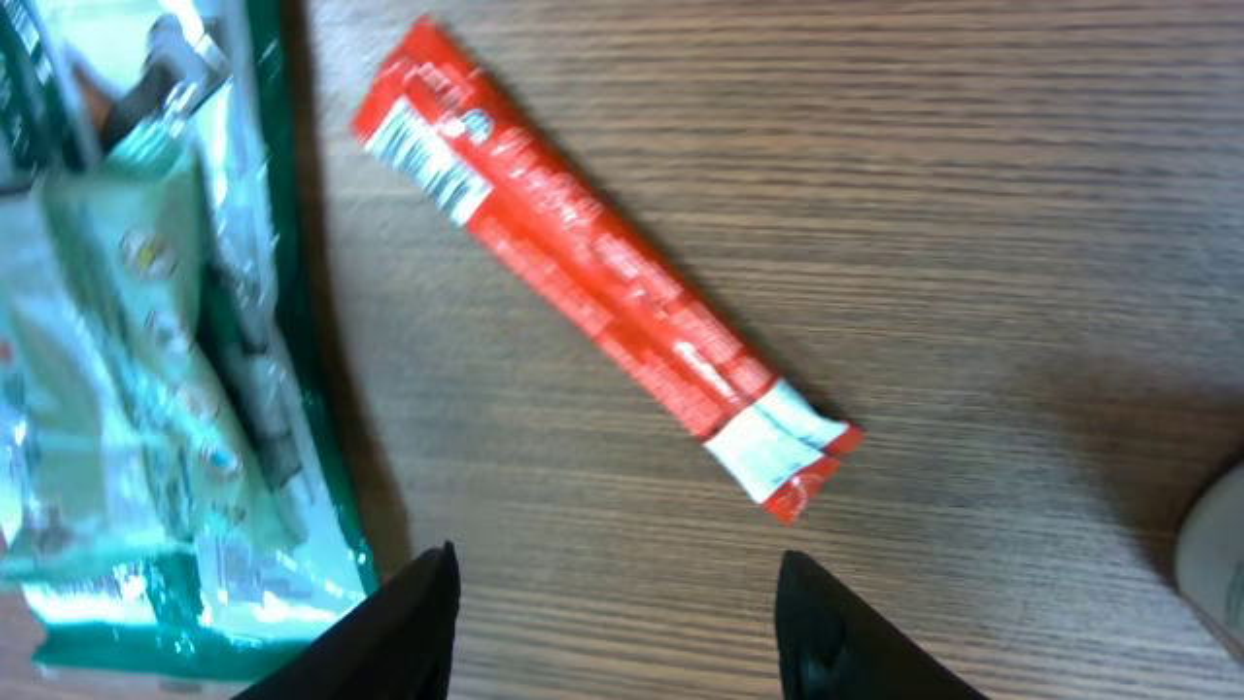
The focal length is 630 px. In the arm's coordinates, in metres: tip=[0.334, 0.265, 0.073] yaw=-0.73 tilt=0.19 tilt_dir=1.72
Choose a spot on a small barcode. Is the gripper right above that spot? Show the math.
Small barcode: at (409, 146)
Where the gripper would land: (657, 398)
Gap right in the picture ≈ -0.062 m
Gap up in the picture ≈ 0.062 m
Picture right, in the arm's axes = (cos(yaw), sin(yaw)) = (cos(-0.73), sin(-0.73)) = (0.745, -0.667)
Picture up, in the arm's axes = (-sin(yaw), cos(yaw)) = (0.667, 0.745)
Move = gap right × picture right + gap up × picture up = -0.062 × (0.745, -0.667) + 0.062 × (0.667, 0.745) = (-0.005, 0.088) m
Goal = tip + move = (0.334, 0.265) + (-0.005, 0.088) = (0.329, 0.353) m
Distance to move = √((-0.005)² + 0.088²) = 0.088 m
Lined up (within 0.02 m)? 0.088 ≥ 0.02, so no
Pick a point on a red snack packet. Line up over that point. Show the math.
Red snack packet: at (442, 127)
Where the gripper would land: (657, 398)
Gap right in the picture ≈ -0.053 m
Gap up in the picture ≈ 0.067 m
Picture right, in the arm's axes = (cos(yaw), sin(yaw)) = (cos(-0.73), sin(-0.73)) = (0.745, -0.667)
Picture up, in the arm's axes = (-sin(yaw), cos(yaw)) = (0.667, 0.745)
Move = gap right × picture right + gap up × picture up = -0.053 × (0.745, -0.667) + 0.067 × (0.667, 0.745) = (0.005, 0.085) m
Goal = tip + move = (0.334, 0.265) + (0.005, 0.085) = (0.339, 0.350) m
Distance to move = √(0.005² + 0.085²) = 0.085 m
Already lined up (within 0.02 m)? 0.085 ≥ 0.02, so no
